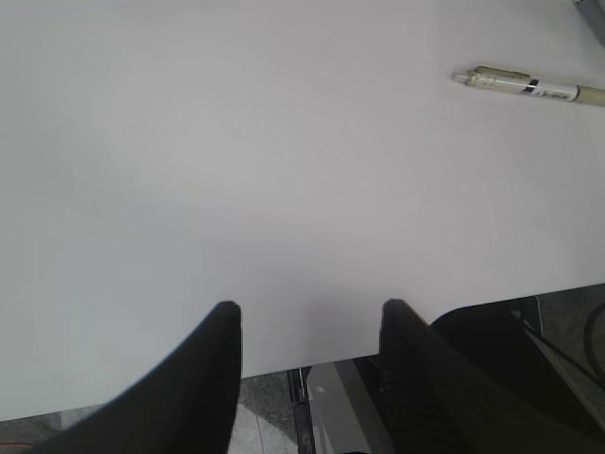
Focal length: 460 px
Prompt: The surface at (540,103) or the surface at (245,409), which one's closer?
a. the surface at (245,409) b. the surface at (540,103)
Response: b.

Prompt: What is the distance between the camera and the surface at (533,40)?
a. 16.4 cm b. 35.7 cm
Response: b.

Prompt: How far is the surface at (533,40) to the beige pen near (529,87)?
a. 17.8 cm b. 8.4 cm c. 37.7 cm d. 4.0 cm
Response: d.

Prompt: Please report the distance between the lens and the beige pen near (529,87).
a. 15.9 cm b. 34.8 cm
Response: b.

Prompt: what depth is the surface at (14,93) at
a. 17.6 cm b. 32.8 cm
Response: b.

